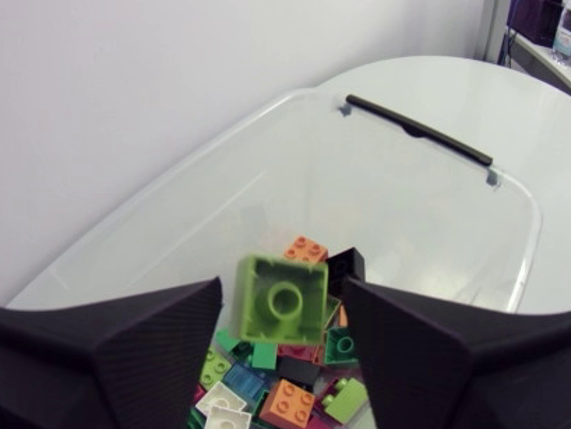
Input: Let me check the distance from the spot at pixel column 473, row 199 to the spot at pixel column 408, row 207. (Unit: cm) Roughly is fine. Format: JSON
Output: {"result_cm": 5}
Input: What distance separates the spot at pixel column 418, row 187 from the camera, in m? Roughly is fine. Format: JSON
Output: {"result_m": 0.20}
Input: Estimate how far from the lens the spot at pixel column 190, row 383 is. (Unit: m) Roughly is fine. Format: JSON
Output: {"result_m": 0.08}
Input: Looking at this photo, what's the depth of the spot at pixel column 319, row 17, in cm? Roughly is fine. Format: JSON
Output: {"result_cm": 49}
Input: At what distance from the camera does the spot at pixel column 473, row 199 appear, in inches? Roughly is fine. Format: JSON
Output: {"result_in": 7}
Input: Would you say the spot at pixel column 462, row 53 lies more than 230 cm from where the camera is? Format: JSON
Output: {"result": false}
